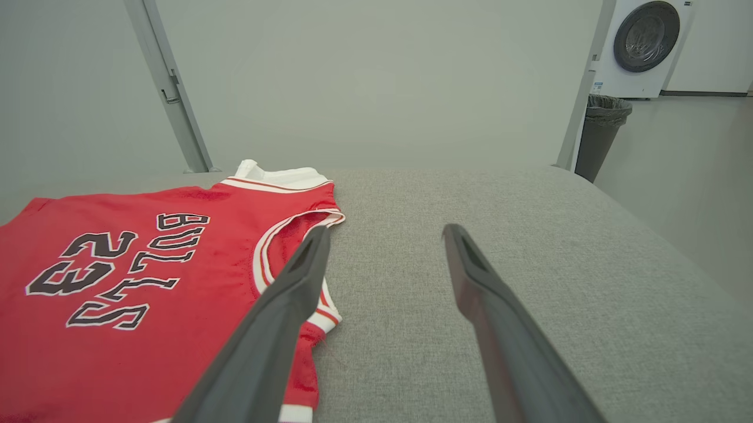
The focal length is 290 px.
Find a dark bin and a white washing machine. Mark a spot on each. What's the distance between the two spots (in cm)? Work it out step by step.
Dark bin: at (607, 110), depth ~ 98.9 cm
White washing machine: at (649, 24), depth ~ 221.5 cm
Offset across the image ~ 179.9 cm
Depth offset = 221.5 - 98.9 = 122.6 cm
Distance = sqrt(offset across the image**2 + depth offset**2) = sqrt(179.9**2 + 122.6**2) = 217.7 cm
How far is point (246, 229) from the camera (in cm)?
29.1
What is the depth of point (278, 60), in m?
0.636
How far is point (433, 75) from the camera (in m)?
0.633
